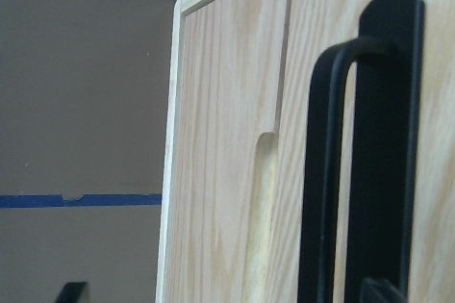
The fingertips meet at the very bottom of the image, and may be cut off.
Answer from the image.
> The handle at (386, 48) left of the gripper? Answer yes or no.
No
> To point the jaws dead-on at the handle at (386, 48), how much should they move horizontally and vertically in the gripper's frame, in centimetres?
Shift 5.9 centimetres right and 8.6 centimetres up.
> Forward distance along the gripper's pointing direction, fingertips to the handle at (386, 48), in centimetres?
Close to 2.3 centimetres.
